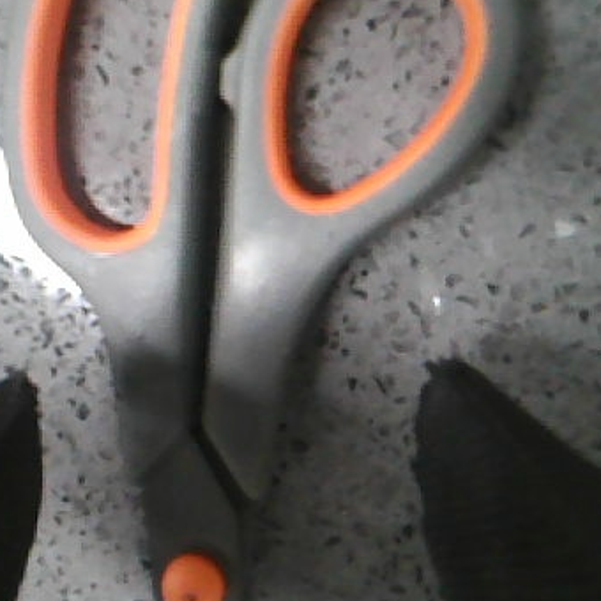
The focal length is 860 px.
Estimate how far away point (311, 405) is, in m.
0.144
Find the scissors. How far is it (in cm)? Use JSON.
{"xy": [204, 289], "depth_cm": 13.8}
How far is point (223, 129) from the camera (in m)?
0.138
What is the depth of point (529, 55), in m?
0.138
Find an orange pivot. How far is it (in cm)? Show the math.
Pixel: (191, 584)
Edges: (161, 586), (227, 586)
Size in the image = 227 − 161 = 66 px
Real size ≈ 1.1 cm
Distance from the camera = focal length × real size ÷ size in the image = 860 × 1.1 ÷ 66 = 14.3 cm
